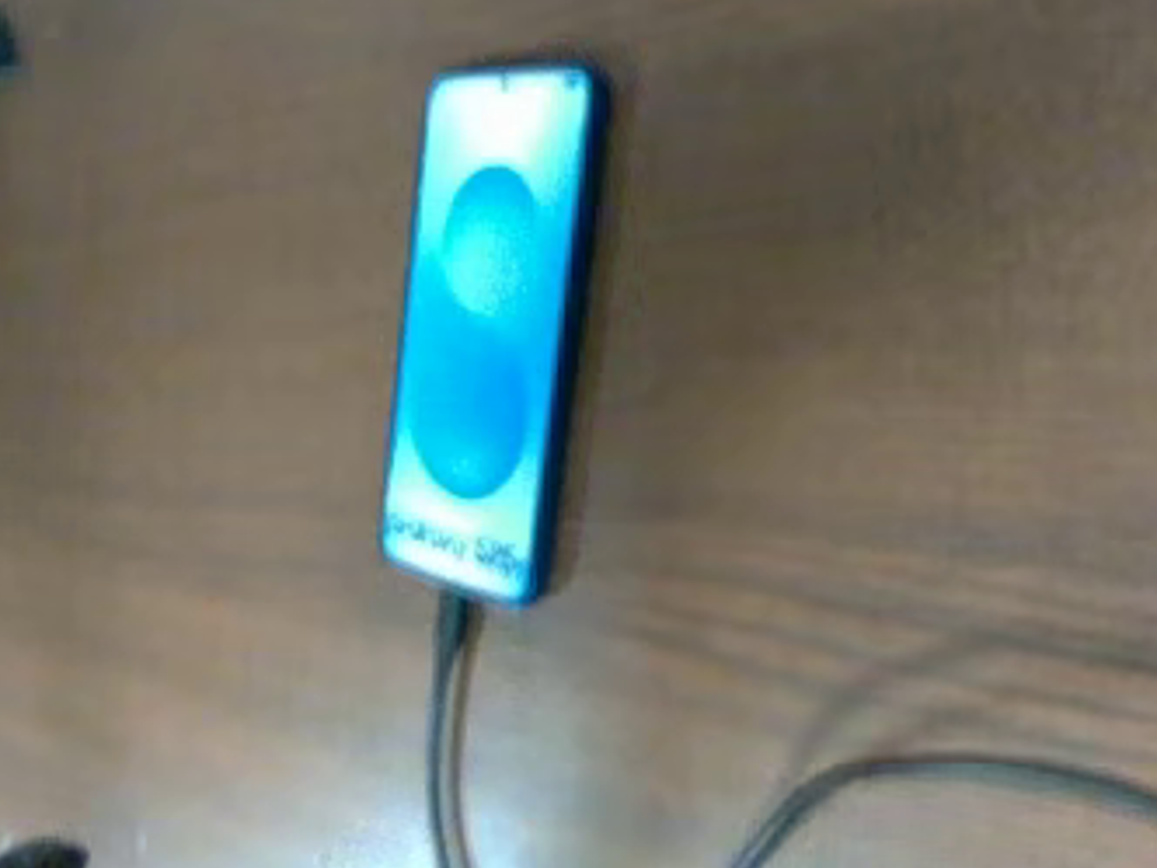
- The phone at (514, 116) — how long is it? Answer in a sentence.
- From one end to the other, the phone at (514, 116) is roughly 16.2 cm.
- From this vantage point, how far off is the phone at (514, 116)? Answer in a sentence.
- Looking through the camera, the phone at (514, 116) is about 34.0 cm away.
